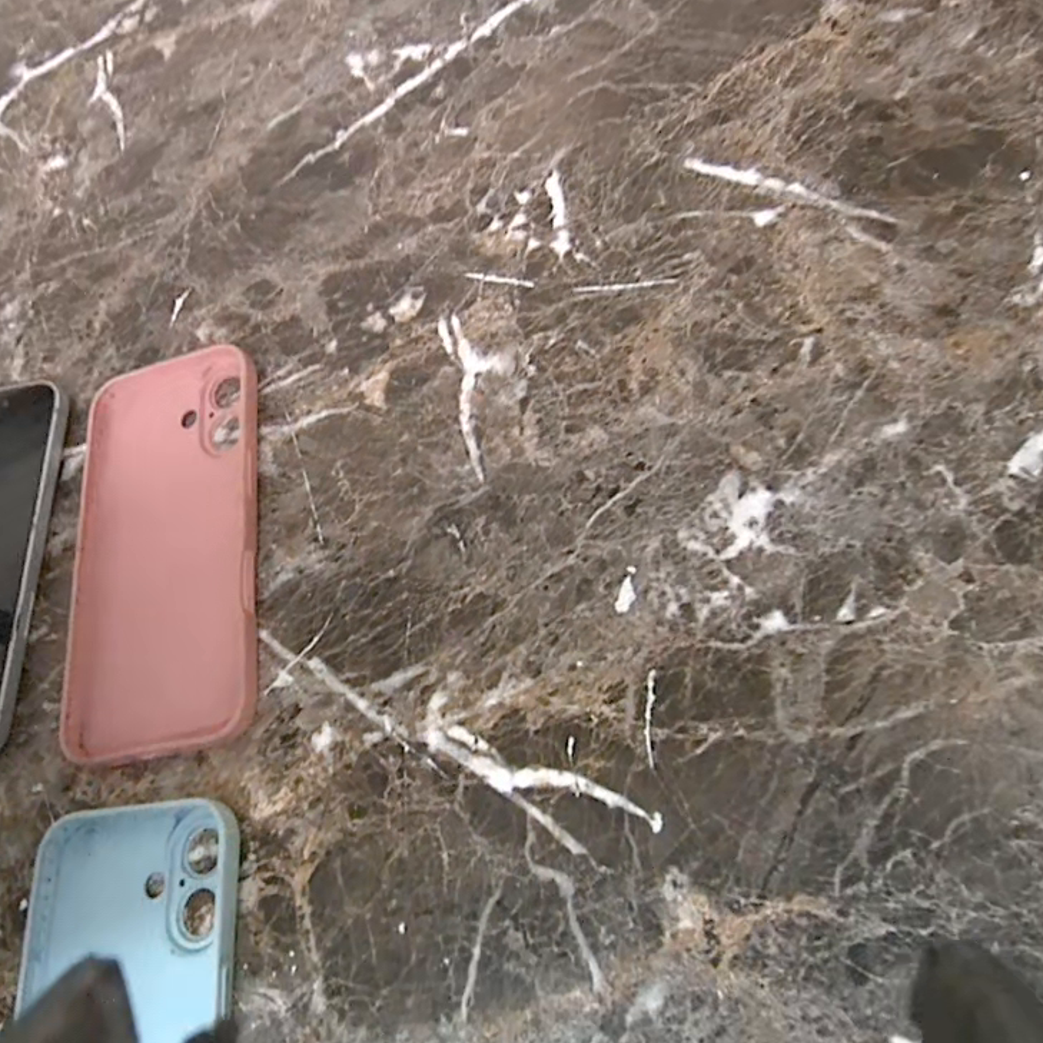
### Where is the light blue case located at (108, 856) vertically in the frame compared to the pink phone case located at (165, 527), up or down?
down

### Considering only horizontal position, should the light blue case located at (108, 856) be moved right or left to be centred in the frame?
right

